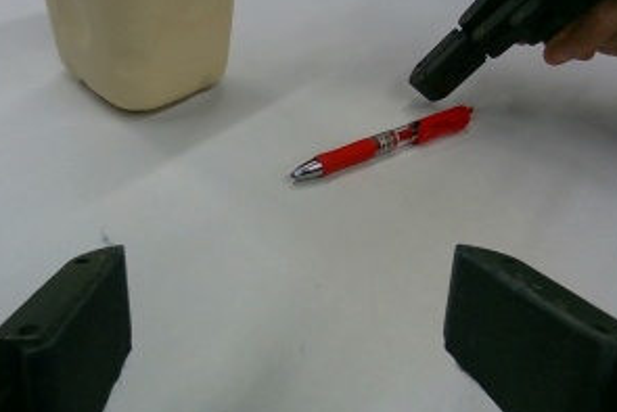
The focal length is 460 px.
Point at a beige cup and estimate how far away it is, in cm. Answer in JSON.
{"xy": [141, 36], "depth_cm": 22.3}
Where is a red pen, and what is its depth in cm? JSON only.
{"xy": [442, 124], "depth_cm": 28.1}
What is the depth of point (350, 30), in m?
0.38
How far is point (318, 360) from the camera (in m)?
0.17
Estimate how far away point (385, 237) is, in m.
0.22
